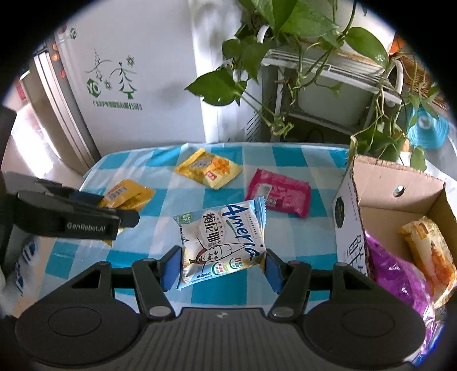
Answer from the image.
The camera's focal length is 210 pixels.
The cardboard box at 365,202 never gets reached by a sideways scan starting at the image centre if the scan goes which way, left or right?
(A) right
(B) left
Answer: B
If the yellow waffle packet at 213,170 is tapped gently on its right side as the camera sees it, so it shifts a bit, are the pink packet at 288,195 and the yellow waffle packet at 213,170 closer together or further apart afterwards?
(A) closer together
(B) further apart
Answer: B
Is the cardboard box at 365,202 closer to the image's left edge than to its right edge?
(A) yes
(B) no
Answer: B
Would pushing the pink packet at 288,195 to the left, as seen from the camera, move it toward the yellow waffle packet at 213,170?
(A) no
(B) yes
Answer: B
